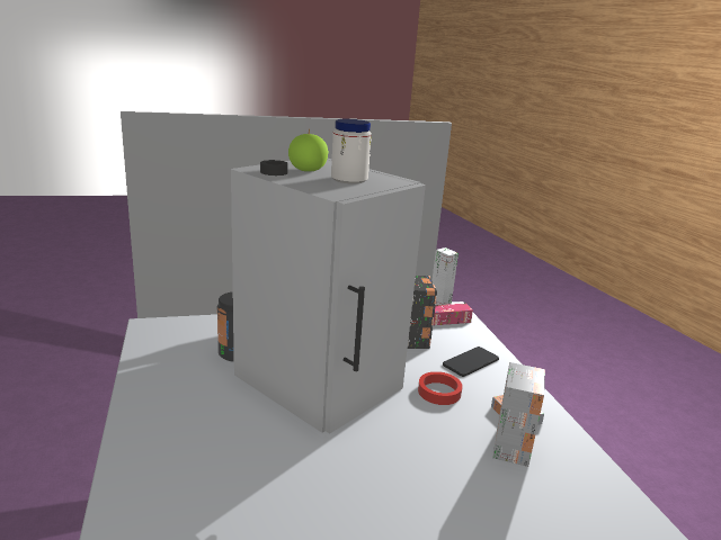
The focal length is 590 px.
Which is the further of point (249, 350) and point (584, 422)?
point (584, 422)

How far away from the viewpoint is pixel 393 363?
1253mm

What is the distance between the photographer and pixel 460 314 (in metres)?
1.627

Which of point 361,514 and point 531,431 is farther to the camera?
point 531,431

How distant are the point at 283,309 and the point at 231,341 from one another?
0.871 ft

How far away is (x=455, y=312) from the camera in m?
1.620

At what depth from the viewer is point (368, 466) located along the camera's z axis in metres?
1.076

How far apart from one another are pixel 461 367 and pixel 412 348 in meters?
0.141

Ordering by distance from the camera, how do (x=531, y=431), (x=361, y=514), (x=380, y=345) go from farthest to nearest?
(x=380, y=345) → (x=531, y=431) → (x=361, y=514)

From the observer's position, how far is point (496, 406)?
1.257 meters

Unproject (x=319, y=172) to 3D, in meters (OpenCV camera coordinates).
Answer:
(-0.082, -0.195, 1.173)

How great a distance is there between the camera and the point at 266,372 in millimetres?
1236

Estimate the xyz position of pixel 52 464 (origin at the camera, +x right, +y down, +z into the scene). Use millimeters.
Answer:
(-1152, 726, 2197)

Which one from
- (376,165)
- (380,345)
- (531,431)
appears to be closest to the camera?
(531,431)

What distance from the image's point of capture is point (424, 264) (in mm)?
2010

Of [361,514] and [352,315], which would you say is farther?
[352,315]

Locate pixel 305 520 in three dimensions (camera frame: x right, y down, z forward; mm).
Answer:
(-88, 404, 948)

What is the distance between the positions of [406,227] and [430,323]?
405 mm

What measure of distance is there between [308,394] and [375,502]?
25.5 cm

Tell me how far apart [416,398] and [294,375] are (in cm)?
28.7

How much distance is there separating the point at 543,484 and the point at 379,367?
1.241 feet

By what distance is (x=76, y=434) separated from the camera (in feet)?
7.733

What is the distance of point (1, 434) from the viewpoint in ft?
7.636
